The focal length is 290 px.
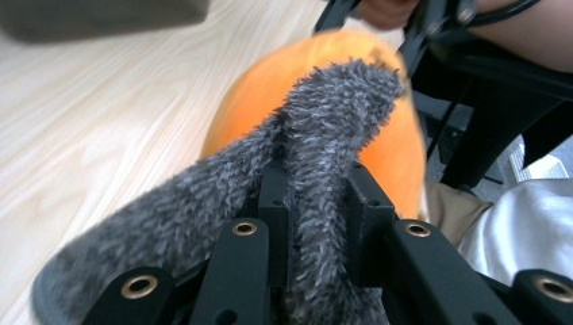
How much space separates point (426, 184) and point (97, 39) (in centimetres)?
40.8

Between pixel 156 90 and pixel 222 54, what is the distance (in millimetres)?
90

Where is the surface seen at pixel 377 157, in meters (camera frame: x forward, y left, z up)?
(0.126, -0.039, 0.002)

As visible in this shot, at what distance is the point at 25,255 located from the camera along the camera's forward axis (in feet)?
0.501

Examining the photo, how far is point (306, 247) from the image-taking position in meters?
0.078

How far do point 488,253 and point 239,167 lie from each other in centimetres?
30.6

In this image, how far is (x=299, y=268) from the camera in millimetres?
76

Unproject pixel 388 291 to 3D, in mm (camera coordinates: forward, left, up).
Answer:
(73, -25, -32)

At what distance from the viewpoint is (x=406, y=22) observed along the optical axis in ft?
0.748

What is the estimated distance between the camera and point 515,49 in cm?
33.6

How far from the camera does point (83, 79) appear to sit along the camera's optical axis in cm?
24.4

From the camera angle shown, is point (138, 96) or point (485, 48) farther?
point (485, 48)

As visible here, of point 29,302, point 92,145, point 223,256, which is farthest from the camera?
point 92,145

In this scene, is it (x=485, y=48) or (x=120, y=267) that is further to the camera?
(x=485, y=48)

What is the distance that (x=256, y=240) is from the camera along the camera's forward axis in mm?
66

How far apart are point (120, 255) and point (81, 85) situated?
0.218m

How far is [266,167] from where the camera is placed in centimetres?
9.4

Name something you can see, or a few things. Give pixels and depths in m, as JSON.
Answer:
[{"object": "grey fluff", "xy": [318, 176], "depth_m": 0.085}]
